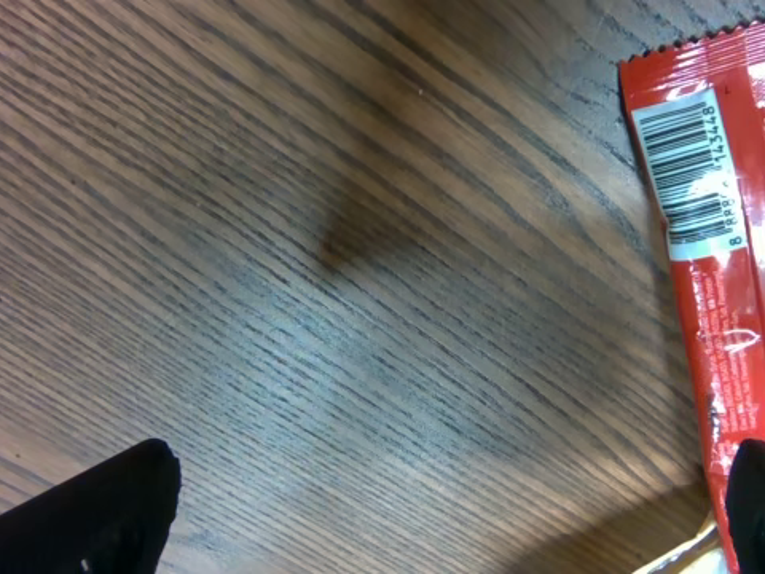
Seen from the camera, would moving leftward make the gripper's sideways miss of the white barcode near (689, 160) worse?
yes
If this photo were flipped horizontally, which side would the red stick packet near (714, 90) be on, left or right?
left
